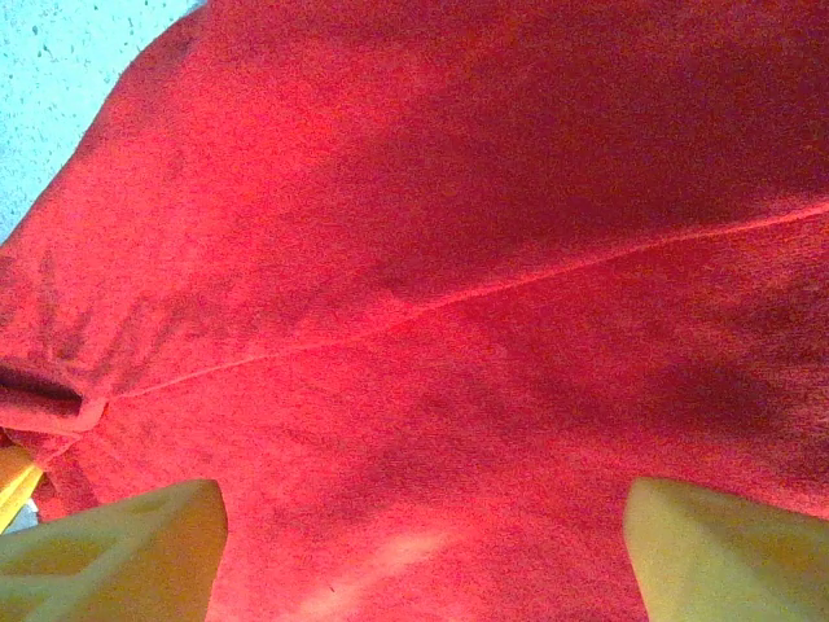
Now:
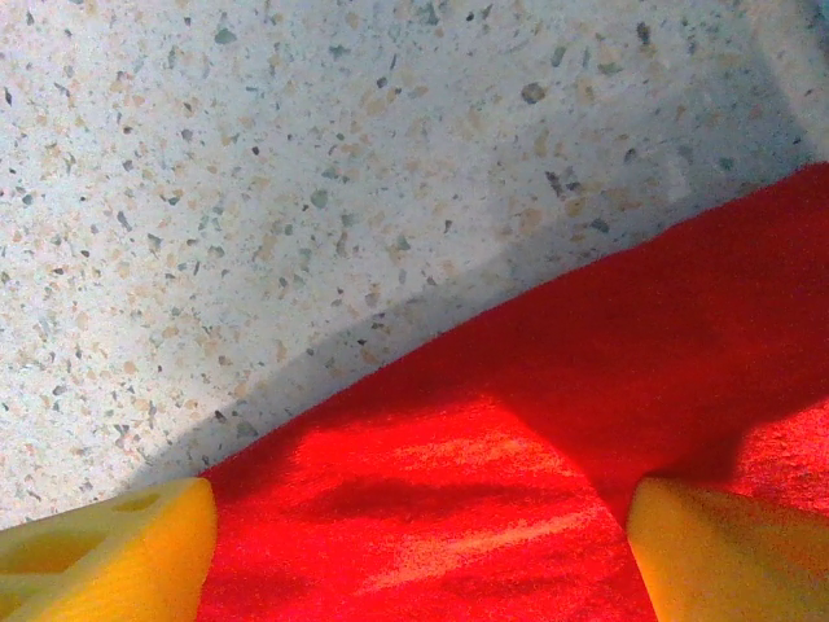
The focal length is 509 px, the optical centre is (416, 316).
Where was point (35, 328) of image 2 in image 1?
out of view
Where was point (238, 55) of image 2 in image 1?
out of view
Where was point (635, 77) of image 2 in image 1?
out of view
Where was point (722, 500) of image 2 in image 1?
on the gripper
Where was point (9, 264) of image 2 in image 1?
out of view
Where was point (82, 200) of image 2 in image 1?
out of view
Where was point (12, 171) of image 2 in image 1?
out of view
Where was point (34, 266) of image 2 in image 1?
out of view
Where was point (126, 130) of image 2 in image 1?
out of view
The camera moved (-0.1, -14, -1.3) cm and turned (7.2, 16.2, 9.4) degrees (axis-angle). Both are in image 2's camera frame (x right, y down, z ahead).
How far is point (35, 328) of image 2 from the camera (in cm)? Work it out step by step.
Match in image 1: out of view, so can't triangulate
Depth ~ 12.5 cm
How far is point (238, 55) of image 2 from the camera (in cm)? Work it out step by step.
Match in image 1: out of view, so can't triangulate
Depth ~ 9.4 cm
